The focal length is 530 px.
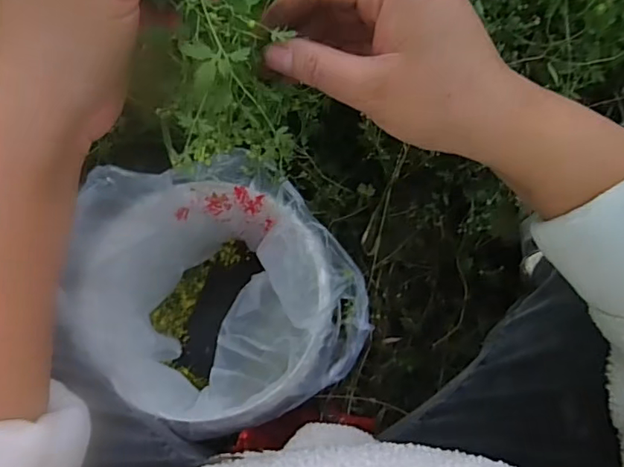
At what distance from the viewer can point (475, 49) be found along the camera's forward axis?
0.217 m

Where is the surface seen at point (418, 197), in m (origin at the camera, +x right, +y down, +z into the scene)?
(0.125, -0.042, 0.624)

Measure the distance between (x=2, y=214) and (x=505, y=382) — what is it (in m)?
0.340

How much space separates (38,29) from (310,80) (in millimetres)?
108

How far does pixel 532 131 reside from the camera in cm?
21.5

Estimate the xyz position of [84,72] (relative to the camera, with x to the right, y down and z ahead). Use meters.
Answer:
(-0.086, -0.061, 0.199)

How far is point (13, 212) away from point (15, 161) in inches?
0.86

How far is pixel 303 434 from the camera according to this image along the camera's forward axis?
0.468 m

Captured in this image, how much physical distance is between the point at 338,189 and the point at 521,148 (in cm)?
38.3

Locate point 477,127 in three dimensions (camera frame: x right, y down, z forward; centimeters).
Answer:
(6.8, -4.3, 21.7)

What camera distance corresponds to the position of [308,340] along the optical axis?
471mm

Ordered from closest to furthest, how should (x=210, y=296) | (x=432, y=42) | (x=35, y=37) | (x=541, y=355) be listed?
1. (x=35, y=37)
2. (x=432, y=42)
3. (x=541, y=355)
4. (x=210, y=296)

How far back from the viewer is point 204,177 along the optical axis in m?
0.503

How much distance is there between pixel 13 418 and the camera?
0.239 meters

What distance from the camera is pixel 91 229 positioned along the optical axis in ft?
1.519

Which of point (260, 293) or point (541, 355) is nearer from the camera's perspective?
point (541, 355)

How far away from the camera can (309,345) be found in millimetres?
470

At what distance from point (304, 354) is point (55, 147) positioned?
311 millimetres

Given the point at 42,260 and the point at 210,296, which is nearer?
the point at 42,260

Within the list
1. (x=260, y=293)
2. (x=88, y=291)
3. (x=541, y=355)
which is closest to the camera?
(x=541, y=355)

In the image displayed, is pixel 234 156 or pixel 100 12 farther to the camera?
pixel 234 156

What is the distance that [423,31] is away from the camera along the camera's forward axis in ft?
0.708

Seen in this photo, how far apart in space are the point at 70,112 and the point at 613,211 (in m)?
0.223
